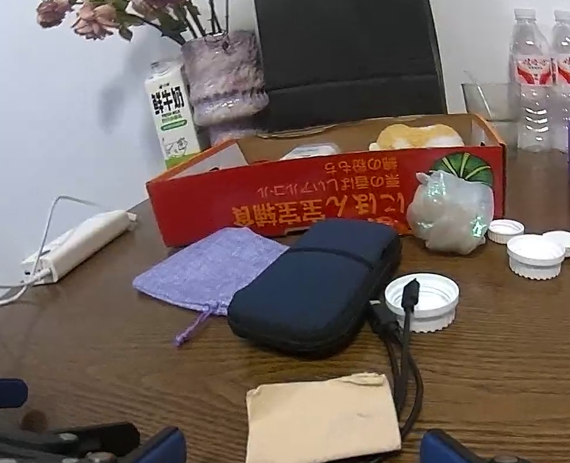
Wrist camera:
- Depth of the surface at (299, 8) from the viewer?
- 58.3 cm.
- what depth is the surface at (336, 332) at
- 21.0 cm.
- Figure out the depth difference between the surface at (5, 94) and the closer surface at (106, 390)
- 76.9 cm.
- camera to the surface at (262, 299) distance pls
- 23.4 cm.
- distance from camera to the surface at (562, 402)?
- 15.2 cm.
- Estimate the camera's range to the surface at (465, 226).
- 27.6 cm.
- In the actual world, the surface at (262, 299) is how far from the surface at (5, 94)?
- 115.8 cm.
